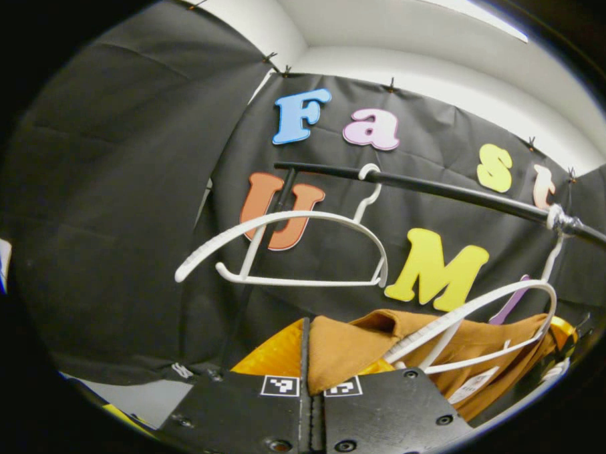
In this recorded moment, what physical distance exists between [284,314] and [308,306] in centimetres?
10.0

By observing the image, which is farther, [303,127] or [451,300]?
[303,127]

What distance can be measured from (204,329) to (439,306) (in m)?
1.030

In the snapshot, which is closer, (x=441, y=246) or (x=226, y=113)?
(x=441, y=246)

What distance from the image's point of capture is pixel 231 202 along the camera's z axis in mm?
836

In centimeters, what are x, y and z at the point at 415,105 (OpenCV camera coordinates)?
(46.0, -58.5, 67.3)

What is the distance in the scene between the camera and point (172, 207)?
69.9 cm

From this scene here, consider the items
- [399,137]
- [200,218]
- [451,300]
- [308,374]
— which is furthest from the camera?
[200,218]

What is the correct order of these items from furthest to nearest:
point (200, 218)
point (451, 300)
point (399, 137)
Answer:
point (200, 218) > point (399, 137) > point (451, 300)

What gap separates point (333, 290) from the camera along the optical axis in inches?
26.55

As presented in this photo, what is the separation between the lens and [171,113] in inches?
21.43

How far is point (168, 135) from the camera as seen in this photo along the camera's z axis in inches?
22.68

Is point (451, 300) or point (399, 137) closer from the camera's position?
point (451, 300)

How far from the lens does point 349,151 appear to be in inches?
28.34

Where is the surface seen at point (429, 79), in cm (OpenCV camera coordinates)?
(62.9, -86.9, 69.8)

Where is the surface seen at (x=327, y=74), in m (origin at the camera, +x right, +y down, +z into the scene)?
(0.102, -0.857, 0.804)

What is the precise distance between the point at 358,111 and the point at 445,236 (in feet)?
2.054

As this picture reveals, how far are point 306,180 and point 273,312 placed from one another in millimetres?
550

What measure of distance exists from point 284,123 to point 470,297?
1.032 m

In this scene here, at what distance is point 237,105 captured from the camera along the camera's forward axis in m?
0.754

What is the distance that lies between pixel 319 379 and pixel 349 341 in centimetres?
3.6

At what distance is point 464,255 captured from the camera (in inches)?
21.77

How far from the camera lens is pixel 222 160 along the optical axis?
2.713 ft
